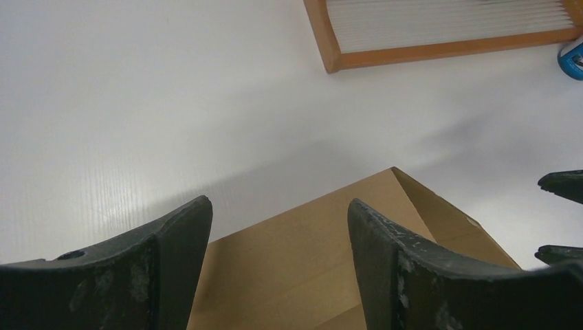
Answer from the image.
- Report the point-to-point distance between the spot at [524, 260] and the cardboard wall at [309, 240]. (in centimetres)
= 36.1
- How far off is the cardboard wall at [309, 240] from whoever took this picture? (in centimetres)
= 16.0
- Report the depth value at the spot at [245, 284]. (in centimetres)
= 14.9
